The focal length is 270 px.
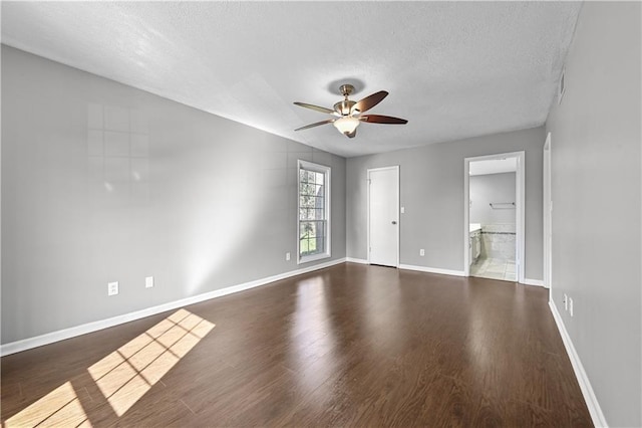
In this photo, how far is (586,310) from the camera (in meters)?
1.73

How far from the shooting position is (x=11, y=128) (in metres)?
2.27

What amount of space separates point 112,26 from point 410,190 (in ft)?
16.3

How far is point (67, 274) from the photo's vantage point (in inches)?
100.0

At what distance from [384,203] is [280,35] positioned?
436cm

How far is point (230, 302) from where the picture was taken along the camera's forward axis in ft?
11.6

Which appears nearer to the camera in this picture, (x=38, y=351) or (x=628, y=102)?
(x=628, y=102)

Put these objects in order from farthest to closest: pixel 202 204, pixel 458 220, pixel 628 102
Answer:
pixel 458 220 → pixel 202 204 → pixel 628 102

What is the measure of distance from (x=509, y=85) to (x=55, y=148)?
4.50 m

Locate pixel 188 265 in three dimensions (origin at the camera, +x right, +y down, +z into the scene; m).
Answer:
(-1.70, 0.66, 3.49)

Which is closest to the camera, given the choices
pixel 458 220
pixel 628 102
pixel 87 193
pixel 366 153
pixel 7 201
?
pixel 628 102

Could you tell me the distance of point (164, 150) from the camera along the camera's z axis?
3.23 metres

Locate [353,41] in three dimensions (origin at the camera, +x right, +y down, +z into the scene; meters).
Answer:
(0.26, -1.37, 2.17)

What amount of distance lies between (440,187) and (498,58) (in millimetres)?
2993

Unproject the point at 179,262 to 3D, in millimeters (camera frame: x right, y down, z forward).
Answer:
(-1762, 604, 3393)

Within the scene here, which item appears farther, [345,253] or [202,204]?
[345,253]

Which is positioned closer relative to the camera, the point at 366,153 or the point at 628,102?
the point at 628,102

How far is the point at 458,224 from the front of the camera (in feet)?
16.3

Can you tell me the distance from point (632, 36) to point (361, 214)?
17.4 feet

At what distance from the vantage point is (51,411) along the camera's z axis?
1.61 metres

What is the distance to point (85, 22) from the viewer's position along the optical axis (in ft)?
6.56

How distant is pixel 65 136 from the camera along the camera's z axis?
8.30 feet

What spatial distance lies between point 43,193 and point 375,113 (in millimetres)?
3599
